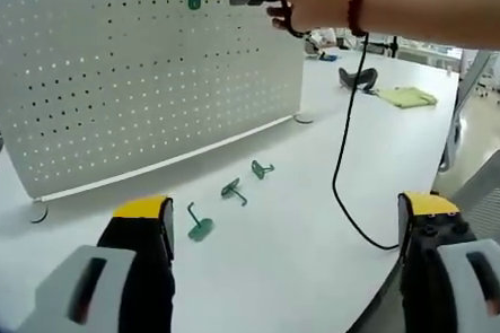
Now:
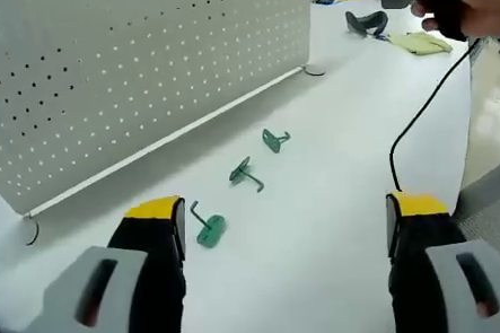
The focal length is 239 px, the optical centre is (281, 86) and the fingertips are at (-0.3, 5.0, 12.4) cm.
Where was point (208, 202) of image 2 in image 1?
[201, 209]
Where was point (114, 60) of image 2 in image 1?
[127, 92]
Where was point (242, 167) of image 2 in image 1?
[232, 186]
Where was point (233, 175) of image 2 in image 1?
[224, 191]
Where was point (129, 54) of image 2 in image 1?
[139, 90]
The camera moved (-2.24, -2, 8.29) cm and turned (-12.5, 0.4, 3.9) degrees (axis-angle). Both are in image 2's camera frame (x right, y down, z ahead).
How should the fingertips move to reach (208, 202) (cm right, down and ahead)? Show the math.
Same point in image 1: (201, 209)
Lens distortion: too large to triangulate
Depth: about 26.6 cm
Right of the camera: about -9.2 cm
Down from the camera: about 14.6 cm
Offset = (right, down, depth) - fingertips = (-9.2, 14.6, 26.6) - (-0.3, 5.0, 12.4) = (-8.9, 9.6, 14.2) cm
Between the fingers? no
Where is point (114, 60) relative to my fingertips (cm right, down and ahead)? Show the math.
Same point in image 1: (127, 92)
Lens distortion: too large to triangulate
Depth: about 25.7 cm
Right of the camera: about -22.0 cm
Down from the camera: about -3.4 cm
Offset = (right, down, depth) - fingertips = (-22.0, -3.4, 25.7) - (-0.3, 5.0, 12.4) = (-21.7, -8.4, 13.3) cm
Between the fingers? no
